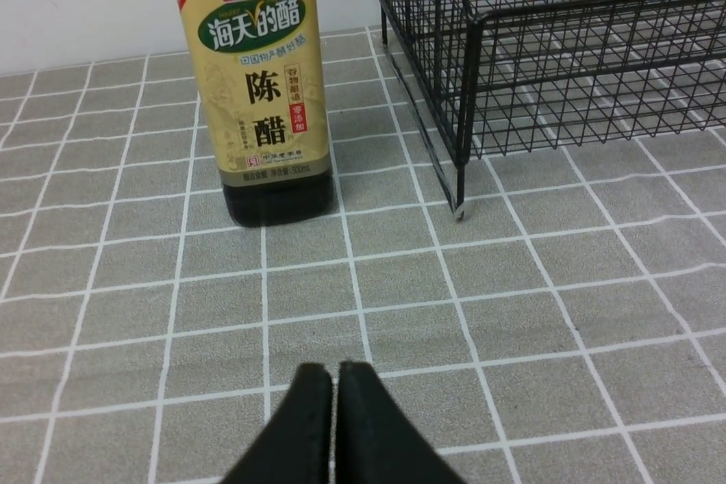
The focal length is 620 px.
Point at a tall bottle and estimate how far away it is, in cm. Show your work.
Pixel: (270, 103)
Edge pixels: (205, 115), (325, 103)
Apparent span = √((325 − 205)² + (115 − 103)²) = 121 px
Actual span ≈ 6.3 cm
Distance = focal length × actual span ÷ apparent span = 620 × 6.3 ÷ 121 = 32.3 cm
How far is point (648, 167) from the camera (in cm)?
37.9
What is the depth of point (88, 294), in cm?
33.5
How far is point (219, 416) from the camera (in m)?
0.272
